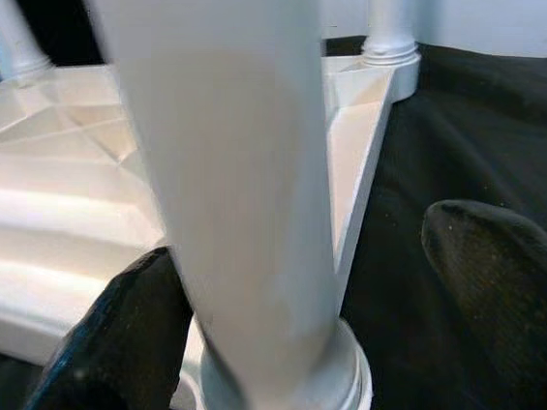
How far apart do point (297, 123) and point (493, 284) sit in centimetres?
4.8

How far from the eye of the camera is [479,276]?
0.252 feet

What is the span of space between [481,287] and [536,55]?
387 mm

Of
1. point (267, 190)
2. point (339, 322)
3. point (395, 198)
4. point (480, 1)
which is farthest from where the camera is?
point (480, 1)

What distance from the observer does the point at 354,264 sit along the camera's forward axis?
22.0 centimetres

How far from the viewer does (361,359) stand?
93 mm

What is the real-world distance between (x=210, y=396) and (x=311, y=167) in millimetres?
55

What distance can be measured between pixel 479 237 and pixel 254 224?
46mm

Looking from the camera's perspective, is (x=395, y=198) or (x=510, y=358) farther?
(x=395, y=198)

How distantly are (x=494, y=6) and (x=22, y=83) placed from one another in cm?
51.0

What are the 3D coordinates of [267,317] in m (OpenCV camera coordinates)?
(-0.001, 0.021, 0.073)

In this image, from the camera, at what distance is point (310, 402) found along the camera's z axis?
8.0 centimetres

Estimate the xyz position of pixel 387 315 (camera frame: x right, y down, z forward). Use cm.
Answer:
(5.5, 5.3, 18.8)

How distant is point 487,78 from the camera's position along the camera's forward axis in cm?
39.3

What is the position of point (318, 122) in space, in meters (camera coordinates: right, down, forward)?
(0.007, -0.014, 0.065)

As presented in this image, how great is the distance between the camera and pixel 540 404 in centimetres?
6.3

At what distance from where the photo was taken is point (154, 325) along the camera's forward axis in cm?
7.0

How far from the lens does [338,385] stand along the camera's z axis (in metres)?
0.08

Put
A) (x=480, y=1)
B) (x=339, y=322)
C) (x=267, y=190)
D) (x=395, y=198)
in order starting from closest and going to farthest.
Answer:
(x=267, y=190) < (x=339, y=322) < (x=395, y=198) < (x=480, y=1)

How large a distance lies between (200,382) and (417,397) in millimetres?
105

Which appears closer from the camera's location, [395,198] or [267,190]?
[267,190]

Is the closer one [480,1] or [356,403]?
[356,403]

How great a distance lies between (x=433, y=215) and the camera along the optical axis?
3.73 inches
